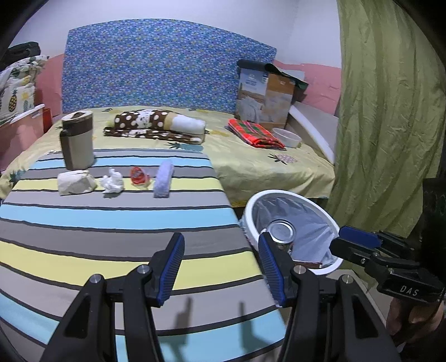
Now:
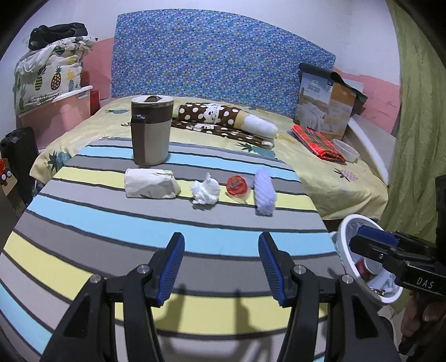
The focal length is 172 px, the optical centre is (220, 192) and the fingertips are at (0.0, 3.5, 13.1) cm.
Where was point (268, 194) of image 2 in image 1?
[161, 179]
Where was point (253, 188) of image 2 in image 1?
[155, 177]
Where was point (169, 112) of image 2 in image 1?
[89, 124]
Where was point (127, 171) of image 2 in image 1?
[59, 175]
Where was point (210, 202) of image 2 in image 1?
[114, 190]
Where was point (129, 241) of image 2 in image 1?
[57, 225]
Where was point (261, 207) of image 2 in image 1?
[155, 190]
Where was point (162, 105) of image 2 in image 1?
[83, 119]
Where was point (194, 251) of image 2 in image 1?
[95, 227]
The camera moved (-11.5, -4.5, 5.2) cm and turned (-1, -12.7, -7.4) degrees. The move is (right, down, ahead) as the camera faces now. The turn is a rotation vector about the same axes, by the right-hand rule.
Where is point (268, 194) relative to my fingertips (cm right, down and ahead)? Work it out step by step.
Match in image 1: (161, 179)
Lens distortion: small
With the camera's turn undone = (161, 179) rotated by (1, 12.7, 7.4) degrees = (203, 172)
Parallax in x = 203 - 268 = -65 px
Pixels from centre = 203 - 220 = -17 px
Depth = (focal length * move right - pixels from centre * move ahead) / parallax = (172 * (-11.5) - (-17) * 5.2) / (-65) = (-1978 - (-88.4)) / (-65) = -1889.6 / (-65) = 29.1 cm
Right of the camera: about 8.3 cm
Down from the camera: about 0.4 cm
From the fingertips = (right, down, depth) - fingertips = (8.3, 0.4, 29.1) - (0.0, 3.5, 13.1) = (8.3, -3.1, 16.0) cm
Would closing now pinch that exact spot? no
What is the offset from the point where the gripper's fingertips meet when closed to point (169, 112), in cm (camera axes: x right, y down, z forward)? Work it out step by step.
Match in image 1: (89, 124)
Lens distortion: too large to triangulate
Depth: about 29.1 cm
Right of the camera: about -9.7 cm
Down from the camera: about -15.1 cm
From the fingertips = (right, down, depth) - fingertips = (-9.7, -15.1, 29.1) - (0.0, 3.5, 13.1) = (-9.7, -18.6, 16.0) cm
Would closing now pinch that exact spot? no
